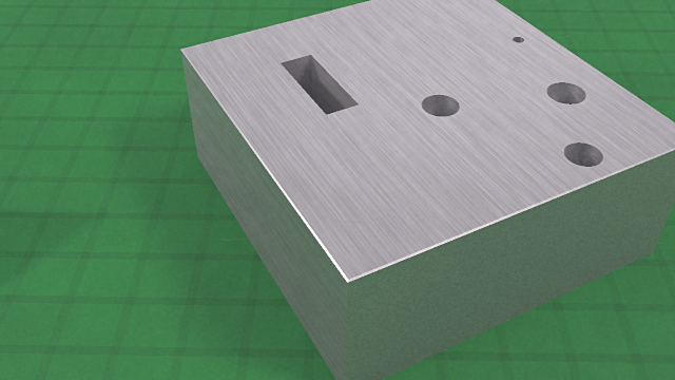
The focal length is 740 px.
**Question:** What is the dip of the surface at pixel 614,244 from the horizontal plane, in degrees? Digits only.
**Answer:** 90

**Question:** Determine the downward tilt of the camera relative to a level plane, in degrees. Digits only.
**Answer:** 42

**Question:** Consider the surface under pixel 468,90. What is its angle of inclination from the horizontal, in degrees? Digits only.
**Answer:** 0

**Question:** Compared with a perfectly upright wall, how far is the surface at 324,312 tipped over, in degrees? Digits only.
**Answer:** 0

